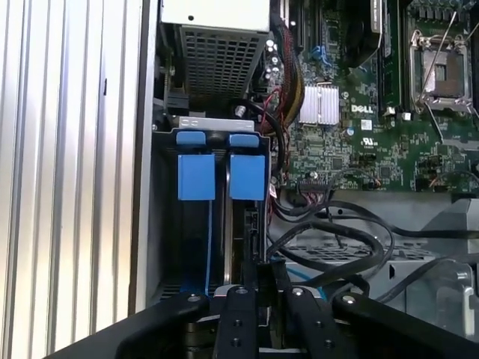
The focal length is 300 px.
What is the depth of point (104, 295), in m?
0.301
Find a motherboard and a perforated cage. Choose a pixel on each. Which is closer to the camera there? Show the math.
Motherboard: pixel (403, 123), depth ≈ 34.0 cm
Perforated cage: pixel (221, 57), depth ≈ 20.1 cm
Depths: 20.1 < 34.0
Closer: perforated cage
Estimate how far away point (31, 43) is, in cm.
30.8
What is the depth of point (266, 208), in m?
0.180
